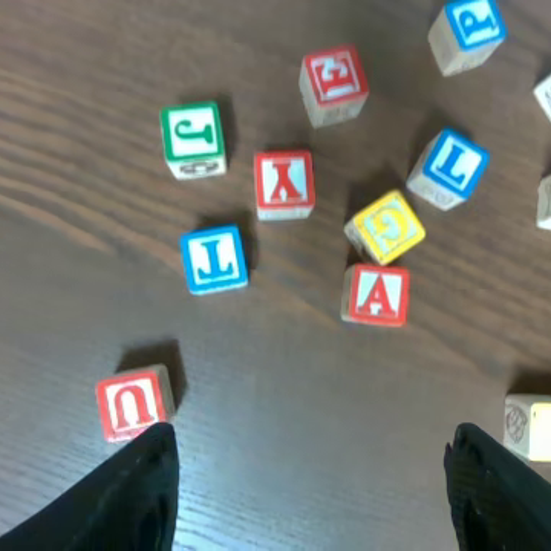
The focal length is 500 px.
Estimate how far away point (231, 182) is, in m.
0.288
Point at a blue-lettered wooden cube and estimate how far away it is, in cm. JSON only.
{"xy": [216, 270], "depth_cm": 25.3}
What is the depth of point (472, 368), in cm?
29.5
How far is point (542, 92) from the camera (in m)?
0.305
